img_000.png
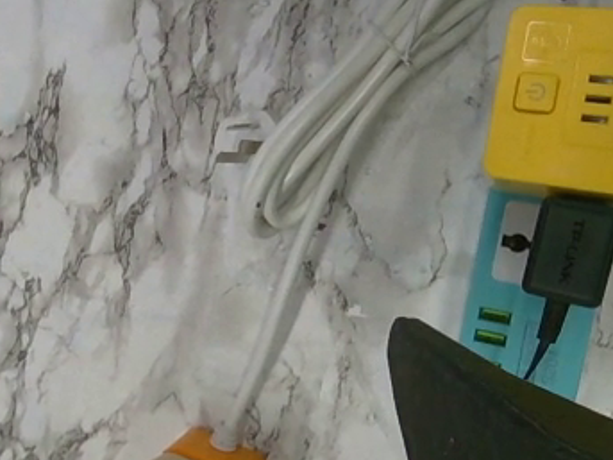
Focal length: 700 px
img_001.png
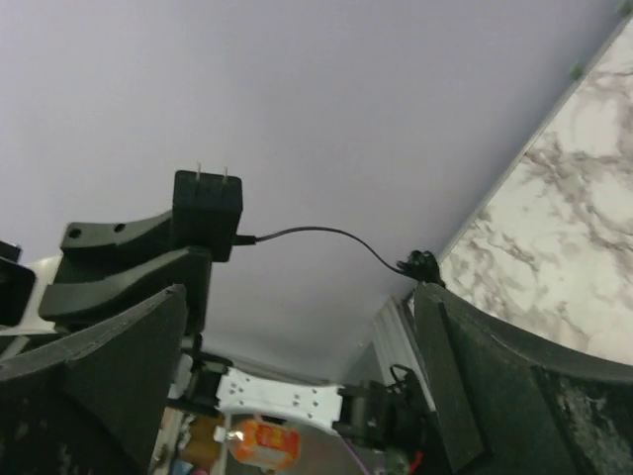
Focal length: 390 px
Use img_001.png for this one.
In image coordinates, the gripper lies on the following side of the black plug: right.
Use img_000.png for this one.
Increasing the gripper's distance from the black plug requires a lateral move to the left.
